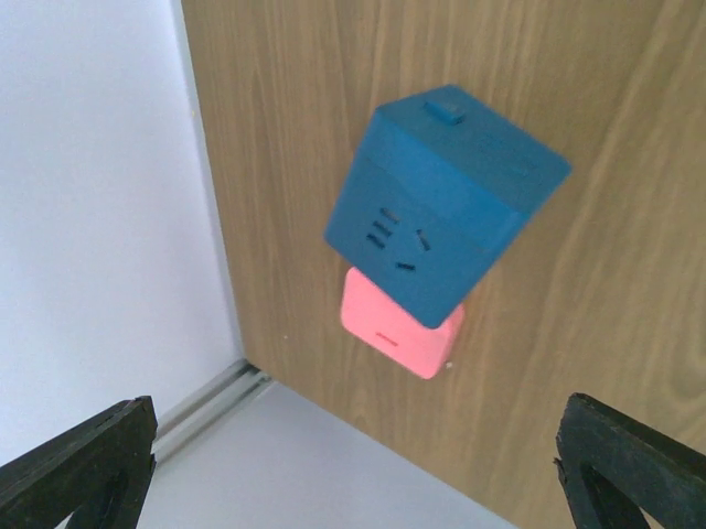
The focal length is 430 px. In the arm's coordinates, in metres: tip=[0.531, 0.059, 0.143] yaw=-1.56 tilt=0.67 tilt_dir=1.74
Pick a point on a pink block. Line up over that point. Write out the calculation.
Pink block: at (371, 316)
Where the gripper would land: (484, 284)
Error right in the image ≈ -0.073 m
Error up in the image ≈ -0.070 m
Image right, in the arm's axes = (cos(yaw), sin(yaw)) = (cos(-1.56), sin(-1.56)) = (0.011, -1.000)
Image up, in the arm's axes = (-sin(yaw), cos(yaw)) = (1.000, 0.011)
Move = error right · image right + error up · image up = -0.073 · (0.011, -1.000) + (-0.070) · (1.000, 0.011) = (-0.071, 0.072) m
Goal = tip + move = (0.531, 0.059) + (-0.071, 0.072) = (0.460, 0.131) m
Length of the move = √((-0.071)² + 0.072²) = 0.101 m
Lined up already (within 0.02 m)? 0.101 ≥ 0.02, so no
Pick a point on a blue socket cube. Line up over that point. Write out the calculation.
Blue socket cube: at (447, 179)
Where the gripper would land: (484, 284)
Error right in the image ≈ -0.015 m
Error up in the image ≈ 0.034 m
Image right, in the arm's axes = (cos(yaw), sin(yaw)) = (cos(-1.56), sin(-1.56)) = (0.011, -1.000)
Image up, in the arm's axes = (-sin(yaw), cos(yaw)) = (1.000, 0.011)
Move = error right · image right + error up · image up = -0.015 · (0.011, -1.000) + 0.034 · (1.000, 0.011) = (0.034, 0.015) m
Goal = tip + move = (0.531, 0.059) + (0.034, 0.015) = (0.565, 0.074) m
Length of the move = √(0.034² + 0.015²) = 0.037 m
Lined up already (within 0.02 m)? 0.037 ≥ 0.02, so no
